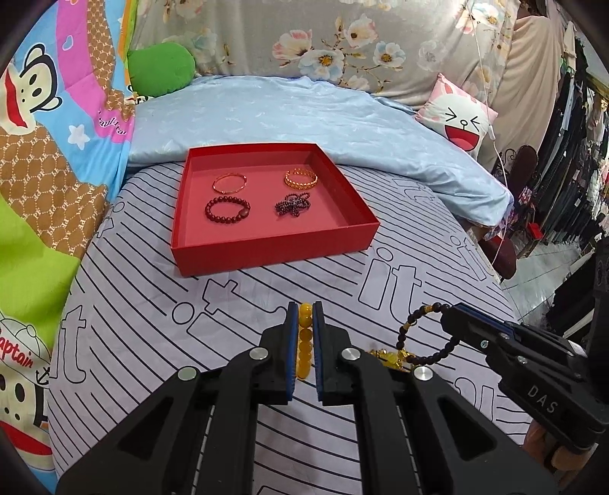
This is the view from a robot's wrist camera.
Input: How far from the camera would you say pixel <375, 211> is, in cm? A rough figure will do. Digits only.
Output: 39
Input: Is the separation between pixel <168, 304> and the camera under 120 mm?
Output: Nope
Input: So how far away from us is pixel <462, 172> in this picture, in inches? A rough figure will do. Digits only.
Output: 23
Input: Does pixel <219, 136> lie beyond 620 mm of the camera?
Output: Nope
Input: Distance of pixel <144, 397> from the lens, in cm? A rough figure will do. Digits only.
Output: 15
